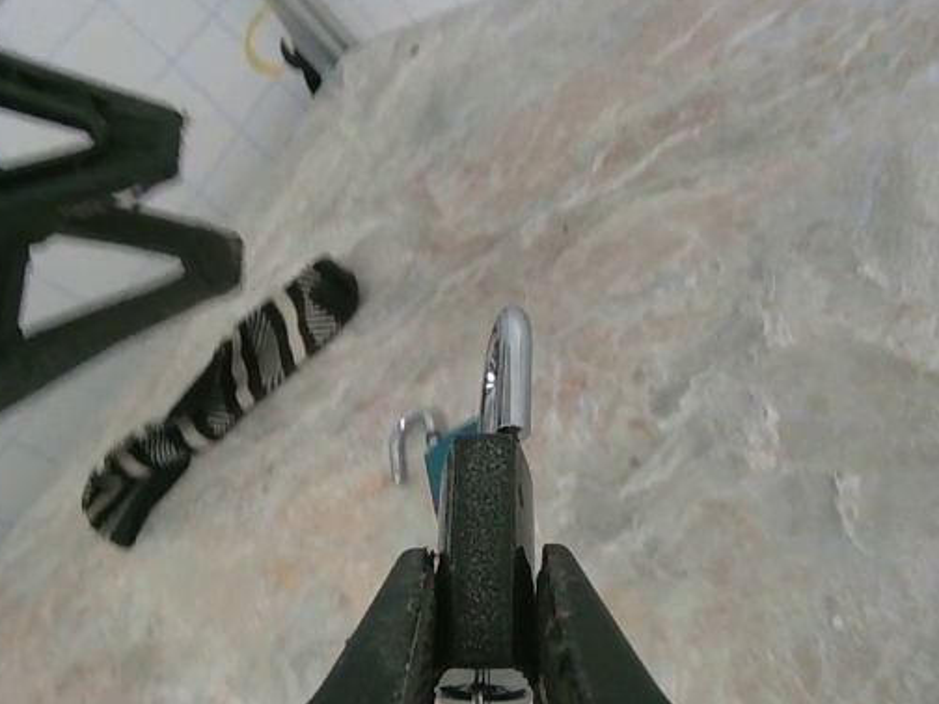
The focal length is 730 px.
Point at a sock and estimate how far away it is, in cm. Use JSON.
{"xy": [291, 324], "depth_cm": 50.9}
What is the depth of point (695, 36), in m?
0.432
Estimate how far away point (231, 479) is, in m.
0.455
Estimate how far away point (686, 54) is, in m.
0.426
